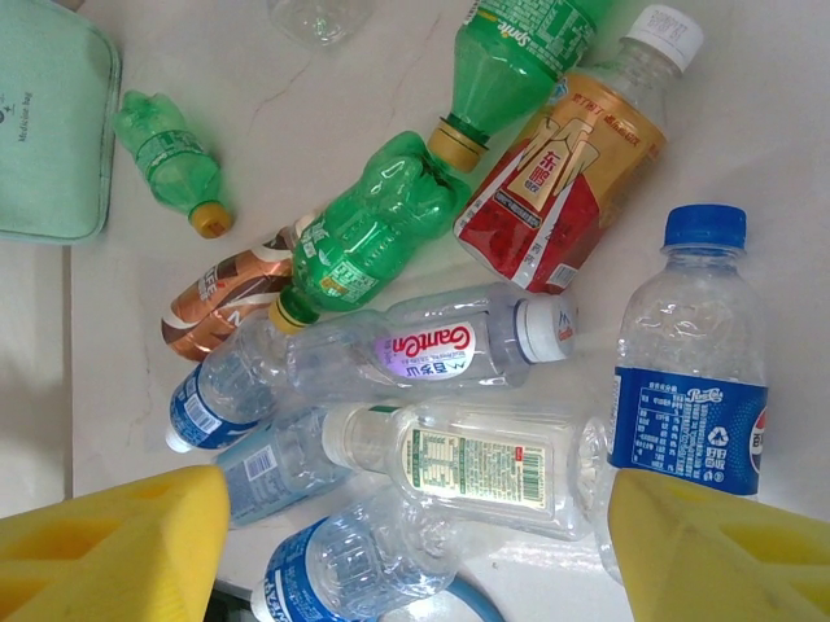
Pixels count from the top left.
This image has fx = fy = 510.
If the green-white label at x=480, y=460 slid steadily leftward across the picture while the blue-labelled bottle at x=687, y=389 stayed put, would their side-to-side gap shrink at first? no
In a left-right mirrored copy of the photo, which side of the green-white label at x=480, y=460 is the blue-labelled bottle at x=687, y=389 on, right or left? left
